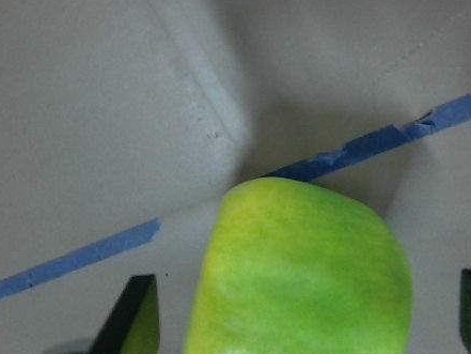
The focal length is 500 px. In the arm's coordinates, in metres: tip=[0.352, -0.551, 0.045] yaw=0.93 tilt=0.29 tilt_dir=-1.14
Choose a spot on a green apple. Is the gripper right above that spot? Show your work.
Green apple: pixel (305, 280)
Spot straight below the gripper: (305, 282)
Error right in the picture ≈ 0.001 m
Error up in the picture ≈ 0.009 m
Picture right, in the arm's axes = (cos(yaw), sin(yaw)) = (cos(0.93), sin(0.93)) = (0.598, 0.802)
Picture up, in the arm's axes = (-sin(yaw), cos(yaw)) = (-0.802, 0.598)
Move = error right × picture right + error up × picture up = 0.001 × (0.598, 0.802) + 0.009 × (-0.802, 0.598) = (-0.007, 0.006) m
Target = tip + move = (0.352, -0.551) + (-0.007, 0.006) = (0.345, -0.545) m
Distance to move = √((-0.007)² + 0.006²) = 0.009 m
Lined up (within 0.02 m)? 0.009 < 0.02, so yes
